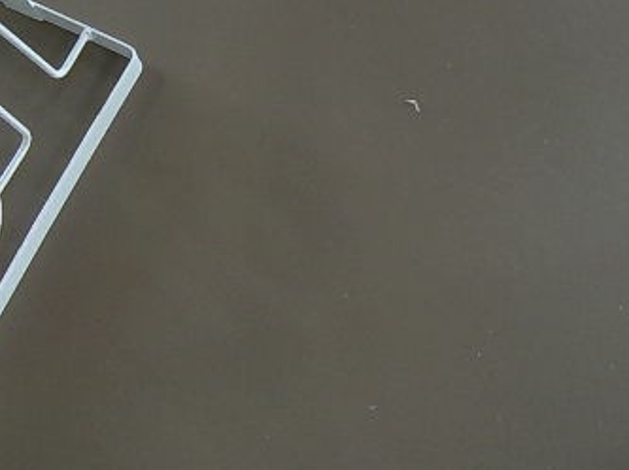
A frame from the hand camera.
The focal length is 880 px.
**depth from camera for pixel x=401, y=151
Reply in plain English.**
Maybe 40.0 cm.

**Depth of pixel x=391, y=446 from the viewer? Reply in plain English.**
About 37.0 cm.

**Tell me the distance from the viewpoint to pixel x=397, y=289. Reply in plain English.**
That's 38.6 cm.

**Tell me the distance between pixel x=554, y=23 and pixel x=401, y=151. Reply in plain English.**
Approximately 10.0 cm.

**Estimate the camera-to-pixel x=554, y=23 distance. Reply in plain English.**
The camera is 41.4 cm from pixel x=554, y=23.

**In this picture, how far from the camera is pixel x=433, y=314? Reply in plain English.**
38.3 cm.

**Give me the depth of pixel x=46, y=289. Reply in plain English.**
I'd say 38.8 cm.

